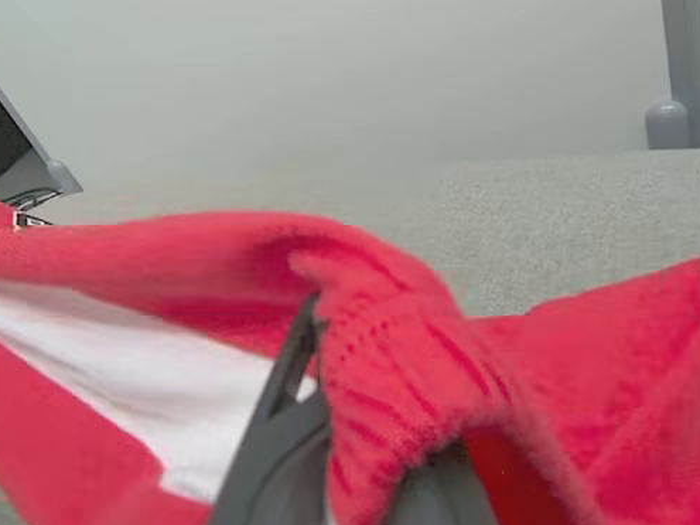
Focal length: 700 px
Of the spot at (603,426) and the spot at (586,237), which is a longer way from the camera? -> The spot at (586,237).
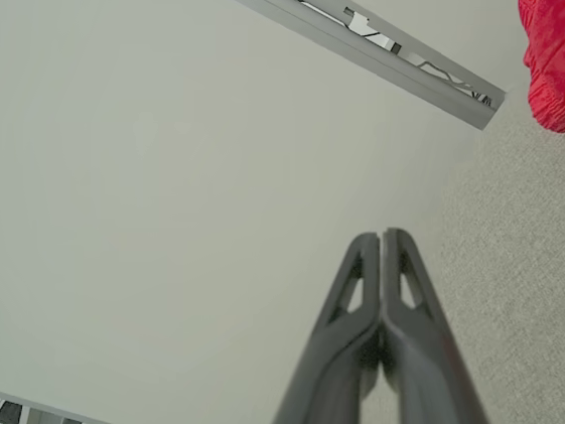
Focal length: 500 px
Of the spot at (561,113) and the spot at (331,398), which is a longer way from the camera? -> The spot at (561,113).
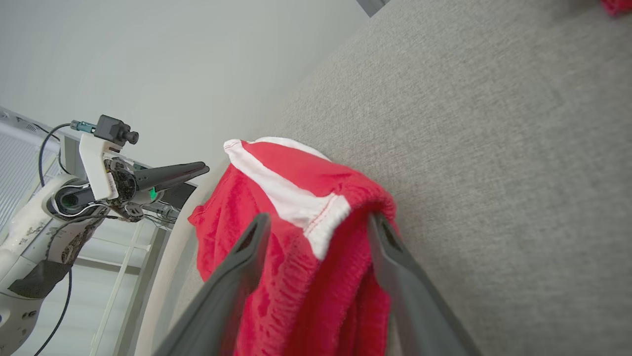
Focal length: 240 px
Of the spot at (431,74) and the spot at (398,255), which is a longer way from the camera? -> The spot at (431,74).
